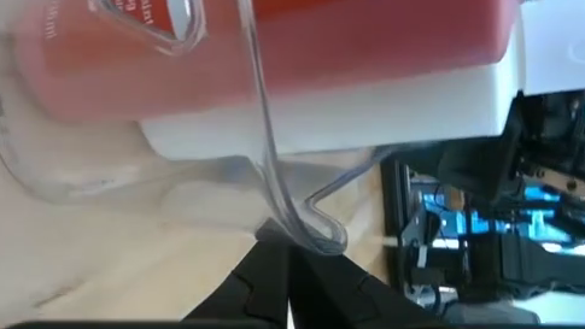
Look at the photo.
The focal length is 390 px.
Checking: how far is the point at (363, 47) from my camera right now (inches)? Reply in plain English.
The point at (363, 47) has a depth from the camera of 3.5 inches.

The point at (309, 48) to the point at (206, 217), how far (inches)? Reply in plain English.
The direct distance between the point at (309, 48) and the point at (206, 217) works out to 5.5 inches.

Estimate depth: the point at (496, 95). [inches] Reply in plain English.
Looking through the camera, the point at (496, 95) is about 4.2 inches away.

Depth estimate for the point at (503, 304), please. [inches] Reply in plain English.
Relative to the camera, the point at (503, 304) sits at a depth of 19.6 inches.

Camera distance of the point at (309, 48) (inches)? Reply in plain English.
The estimated depth of the point at (309, 48) from the camera is 3.6 inches.

